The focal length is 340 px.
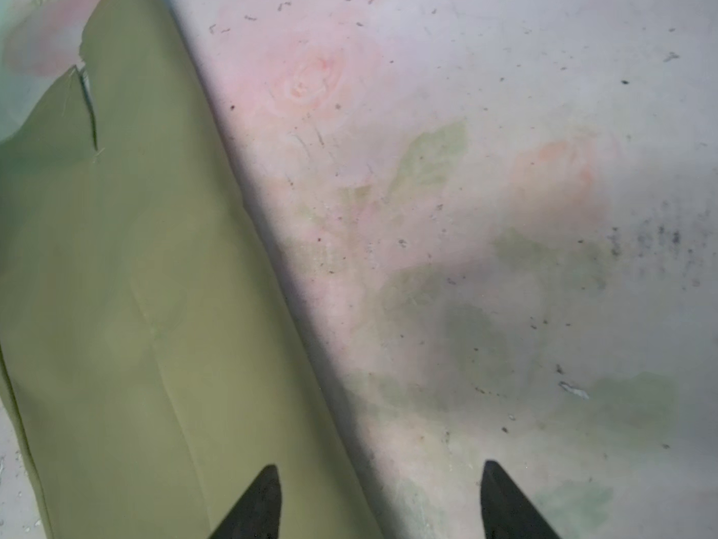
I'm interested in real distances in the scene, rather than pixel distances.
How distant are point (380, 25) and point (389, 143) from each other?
7.2cm

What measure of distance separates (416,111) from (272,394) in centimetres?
15.9

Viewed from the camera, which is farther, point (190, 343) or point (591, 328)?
point (190, 343)

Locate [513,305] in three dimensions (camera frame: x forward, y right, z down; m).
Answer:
(0.159, 0.073, 0.016)

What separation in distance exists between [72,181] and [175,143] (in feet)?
0.348

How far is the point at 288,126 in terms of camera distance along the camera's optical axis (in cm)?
21.7

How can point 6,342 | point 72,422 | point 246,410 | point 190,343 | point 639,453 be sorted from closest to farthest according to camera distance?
point 639,453, point 246,410, point 190,343, point 72,422, point 6,342

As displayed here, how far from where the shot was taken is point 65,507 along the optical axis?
217 millimetres

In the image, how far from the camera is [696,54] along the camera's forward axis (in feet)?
0.500

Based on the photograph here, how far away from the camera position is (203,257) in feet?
0.659

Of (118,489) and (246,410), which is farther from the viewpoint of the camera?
(118,489)

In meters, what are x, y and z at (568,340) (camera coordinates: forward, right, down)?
(0.150, 0.093, 0.030)

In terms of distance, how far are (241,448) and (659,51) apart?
0.879ft

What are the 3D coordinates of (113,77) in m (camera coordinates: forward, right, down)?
(0.256, -0.175, -0.128)

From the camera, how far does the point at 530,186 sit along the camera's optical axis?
0.166 metres

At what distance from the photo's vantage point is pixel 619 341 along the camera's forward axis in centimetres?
14.4

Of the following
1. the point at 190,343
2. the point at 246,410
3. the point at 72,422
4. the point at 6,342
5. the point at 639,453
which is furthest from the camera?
the point at 6,342

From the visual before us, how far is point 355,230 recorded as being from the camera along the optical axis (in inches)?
7.53

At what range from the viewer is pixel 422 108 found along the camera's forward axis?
19.0 cm

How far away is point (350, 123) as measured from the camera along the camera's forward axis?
203mm

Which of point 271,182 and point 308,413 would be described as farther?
point 271,182

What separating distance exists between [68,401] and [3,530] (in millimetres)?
94

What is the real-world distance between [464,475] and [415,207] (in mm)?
122
